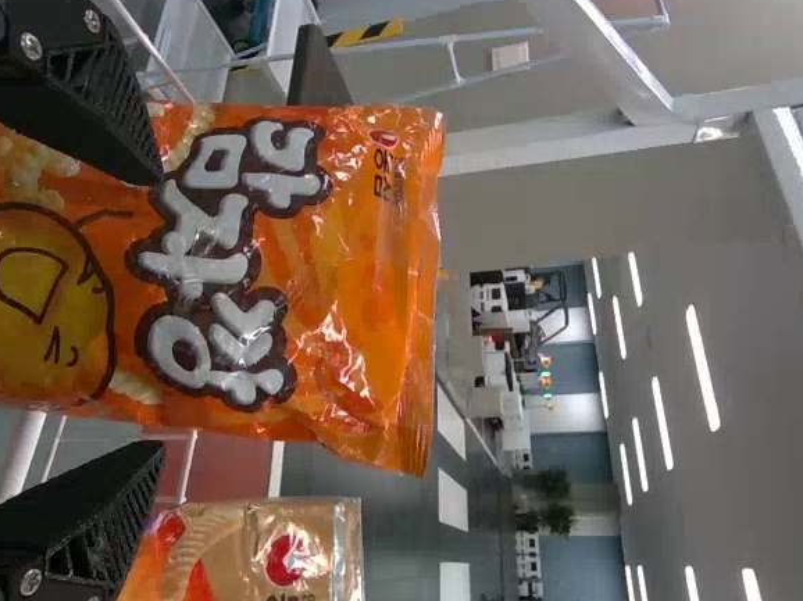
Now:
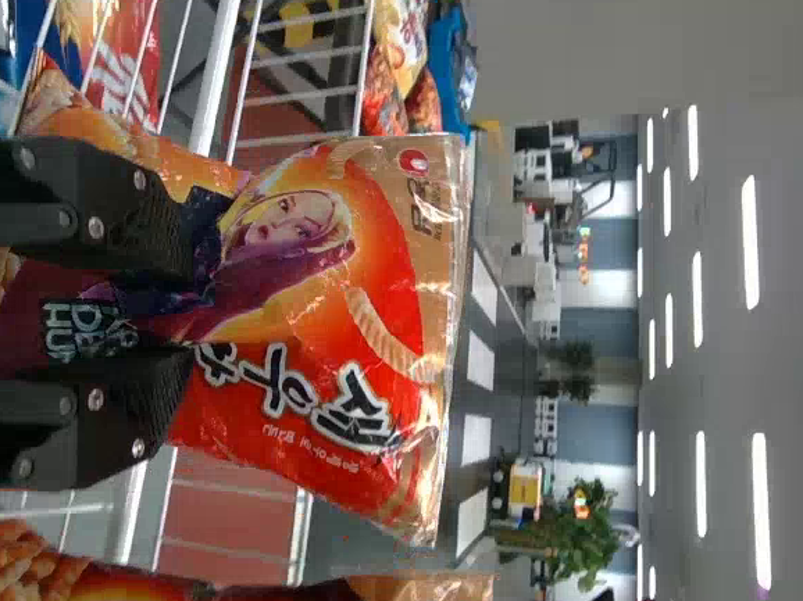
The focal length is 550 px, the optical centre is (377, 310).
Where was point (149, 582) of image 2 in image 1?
out of view
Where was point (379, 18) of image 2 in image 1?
hidden
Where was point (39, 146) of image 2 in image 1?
out of view
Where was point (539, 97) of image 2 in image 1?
[482, 248]
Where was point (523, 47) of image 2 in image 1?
[461, 206]
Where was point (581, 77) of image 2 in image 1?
[519, 229]
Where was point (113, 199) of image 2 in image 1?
moved
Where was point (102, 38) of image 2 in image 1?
out of view
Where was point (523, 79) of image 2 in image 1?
[464, 233]
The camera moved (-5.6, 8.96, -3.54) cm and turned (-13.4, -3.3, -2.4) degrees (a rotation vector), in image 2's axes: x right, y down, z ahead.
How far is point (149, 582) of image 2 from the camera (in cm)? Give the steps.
Match in image 1: out of view, so can't triangulate
Depth ≈ 19.2 cm
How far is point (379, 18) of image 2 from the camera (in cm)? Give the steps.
Match in image 1: hidden, so can't triangulate
Depth ≈ 102.0 cm
